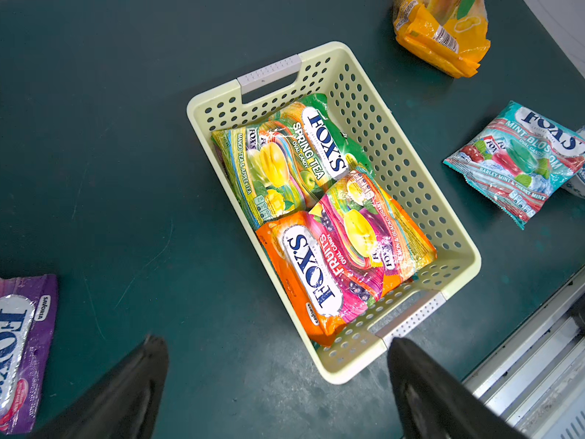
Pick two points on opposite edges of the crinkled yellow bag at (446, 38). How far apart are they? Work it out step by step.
Actual span: about 13.4 cm
Edges: (396, 38), (486, 38)
Span in the image = 486 - 396 = 90 px
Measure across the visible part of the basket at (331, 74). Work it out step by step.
Actual span: about 29.5 cm
Edges: (270, 65), (408, 331)
Span in the image = sqrt((408 - 270)^2 + (331 - 65)^2) = 300 px
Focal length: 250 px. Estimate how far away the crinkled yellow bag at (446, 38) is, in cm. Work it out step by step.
Depth = focal length * actual span / span in the image = 250 * 13.4 / 90 = 37.2 cm
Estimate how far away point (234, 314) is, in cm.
28.9
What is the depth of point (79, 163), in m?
0.299
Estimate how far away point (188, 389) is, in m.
0.266
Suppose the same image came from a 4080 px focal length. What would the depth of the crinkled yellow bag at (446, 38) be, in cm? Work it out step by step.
Depth = focal length * actual span / span in the image = 4080 * 13.4 / 90 = 607.5 cm
